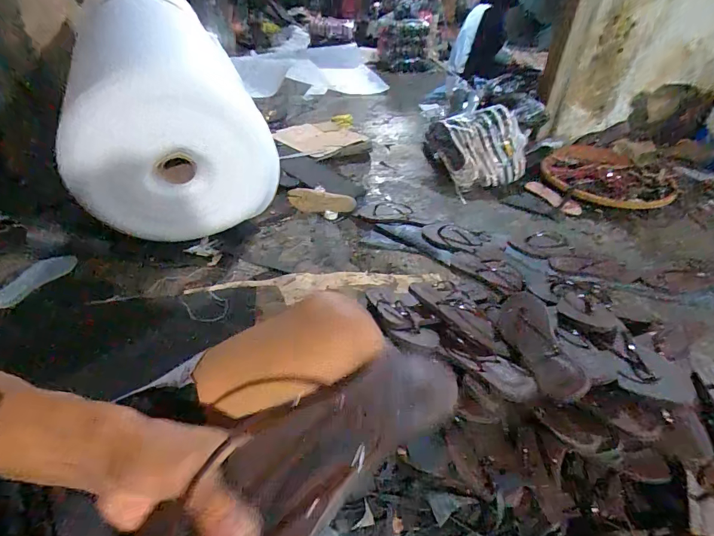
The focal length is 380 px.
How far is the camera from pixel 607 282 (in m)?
1.00

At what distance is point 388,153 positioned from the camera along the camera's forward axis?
67.04 inches

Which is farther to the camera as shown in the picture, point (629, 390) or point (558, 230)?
point (558, 230)

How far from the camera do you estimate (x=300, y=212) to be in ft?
4.20

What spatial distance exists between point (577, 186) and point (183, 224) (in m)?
1.38

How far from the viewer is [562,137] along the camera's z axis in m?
1.65

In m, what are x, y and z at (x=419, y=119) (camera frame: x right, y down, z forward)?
(0.276, -0.655, 1.697)

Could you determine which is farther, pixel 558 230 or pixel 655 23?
pixel 655 23

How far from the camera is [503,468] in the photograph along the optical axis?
0.60m

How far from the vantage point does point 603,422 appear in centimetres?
58.4

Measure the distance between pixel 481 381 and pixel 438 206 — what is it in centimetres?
82.7

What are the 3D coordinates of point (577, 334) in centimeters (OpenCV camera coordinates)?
(40.1, 12.0, 69.6)

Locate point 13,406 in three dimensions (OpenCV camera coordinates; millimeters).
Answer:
(-252, 102, 282)

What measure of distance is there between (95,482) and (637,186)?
174.6 centimetres

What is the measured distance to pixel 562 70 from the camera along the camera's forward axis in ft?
4.93

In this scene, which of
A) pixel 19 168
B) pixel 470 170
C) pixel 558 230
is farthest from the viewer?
pixel 470 170

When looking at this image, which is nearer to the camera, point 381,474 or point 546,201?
point 381,474

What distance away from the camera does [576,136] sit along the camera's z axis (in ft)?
5.49

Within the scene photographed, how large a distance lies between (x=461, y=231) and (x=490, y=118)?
561mm

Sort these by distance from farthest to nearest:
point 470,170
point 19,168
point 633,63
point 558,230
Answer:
point 633,63 → point 470,170 → point 558,230 → point 19,168

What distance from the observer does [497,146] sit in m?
1.44

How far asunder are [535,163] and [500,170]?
0.16 m

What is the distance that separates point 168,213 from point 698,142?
7.189 feet
